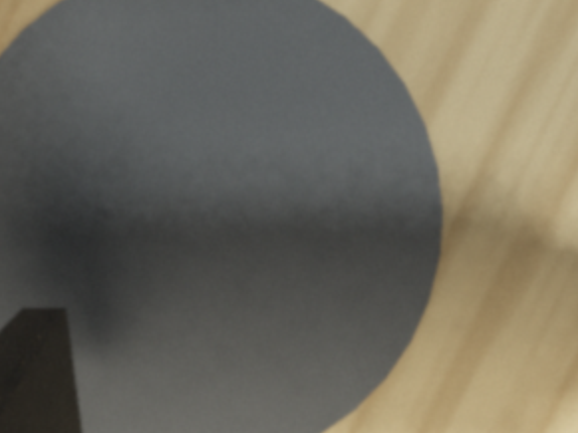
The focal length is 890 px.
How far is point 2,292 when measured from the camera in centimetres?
16.1

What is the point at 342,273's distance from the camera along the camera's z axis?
155 mm

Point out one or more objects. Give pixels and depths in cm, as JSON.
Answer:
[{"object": "coaster", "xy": [199, 209], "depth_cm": 15.7}]

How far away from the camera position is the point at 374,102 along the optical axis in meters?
0.153

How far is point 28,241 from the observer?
0.526 ft

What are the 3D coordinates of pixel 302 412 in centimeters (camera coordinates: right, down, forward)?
(0.2, 3.5, 15.7)

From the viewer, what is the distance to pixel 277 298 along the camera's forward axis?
156 millimetres

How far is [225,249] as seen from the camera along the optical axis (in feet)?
0.514

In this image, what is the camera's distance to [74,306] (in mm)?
160

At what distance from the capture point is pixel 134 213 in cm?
15.8
